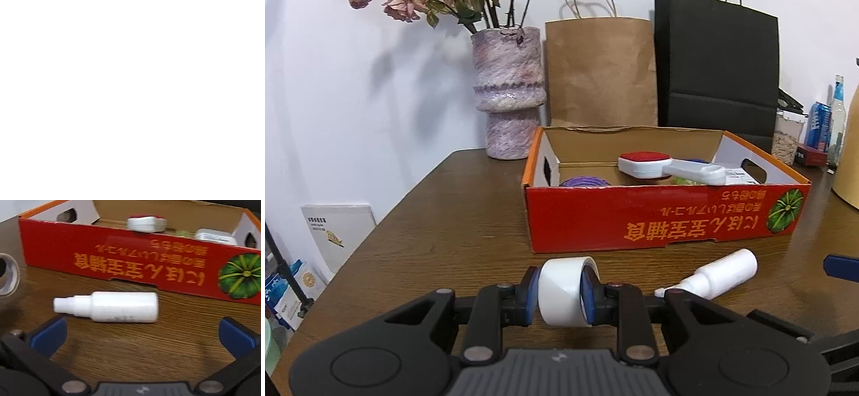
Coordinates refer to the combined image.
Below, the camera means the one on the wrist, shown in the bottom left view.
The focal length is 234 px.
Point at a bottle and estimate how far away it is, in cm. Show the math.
Location: (118, 306)
Endpoints: (105, 322), (106, 291)
Span in pixels = √((106 − 105)² + (322 − 291)²) = 31 px
True span ≈ 2.9 cm
Distance from the camera = focal length × true span ÷ span in pixels = 234 × 2.9 ÷ 31 = 21.9 cm
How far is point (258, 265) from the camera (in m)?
0.233
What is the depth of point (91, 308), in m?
0.206
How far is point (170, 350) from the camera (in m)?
0.193
